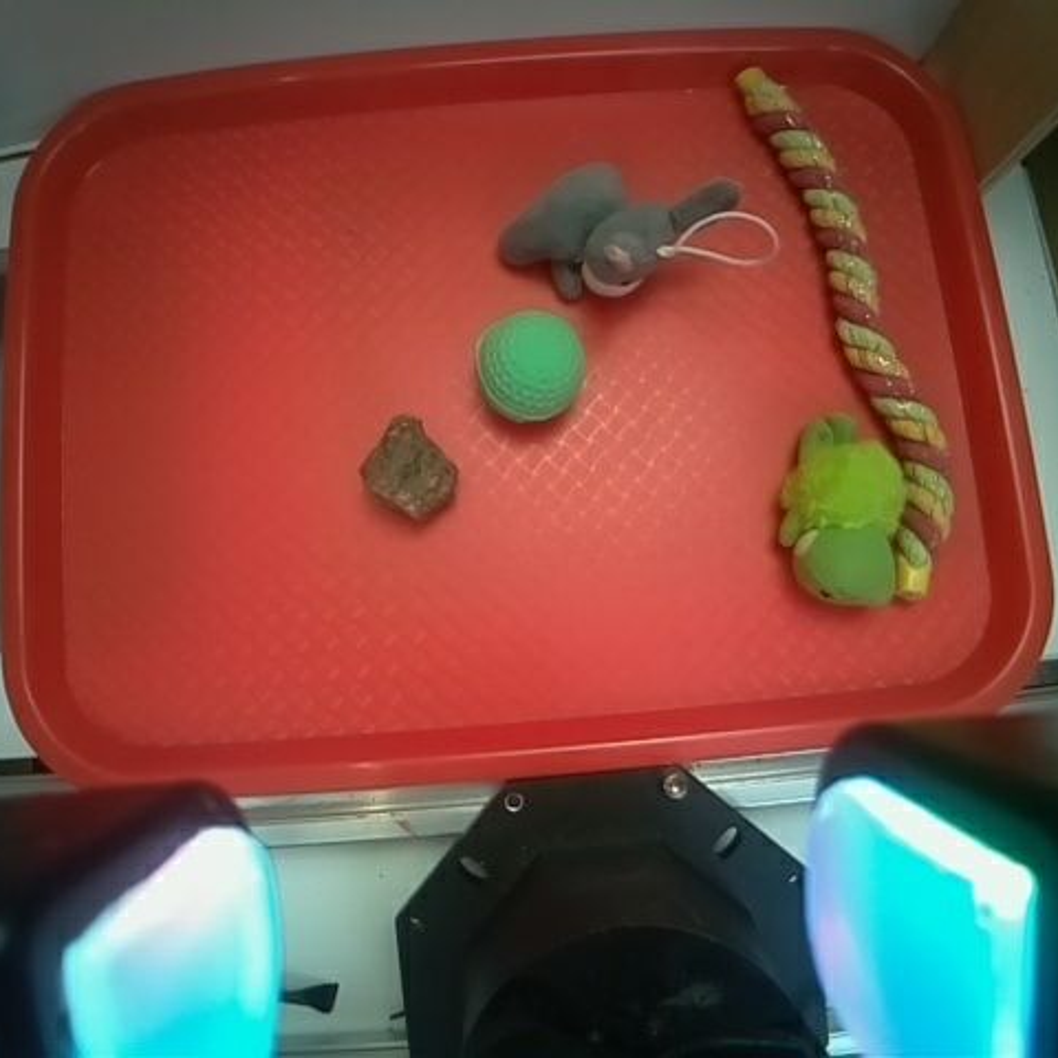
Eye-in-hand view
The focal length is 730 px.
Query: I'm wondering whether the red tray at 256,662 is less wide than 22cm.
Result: No.
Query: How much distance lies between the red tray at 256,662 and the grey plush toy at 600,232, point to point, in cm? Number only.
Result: 21.3
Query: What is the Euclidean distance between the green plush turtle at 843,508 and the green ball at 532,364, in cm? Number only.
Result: 12.5
